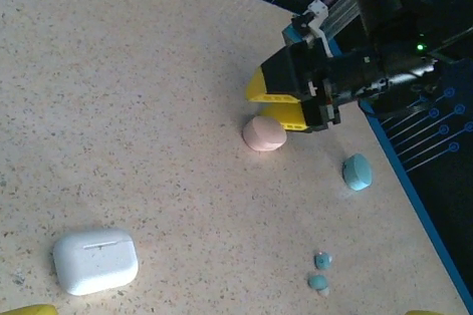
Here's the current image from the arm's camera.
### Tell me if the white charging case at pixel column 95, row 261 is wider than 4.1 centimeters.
Yes

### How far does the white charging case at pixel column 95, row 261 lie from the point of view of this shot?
The white charging case at pixel column 95, row 261 sits about 27.6 centimeters away.

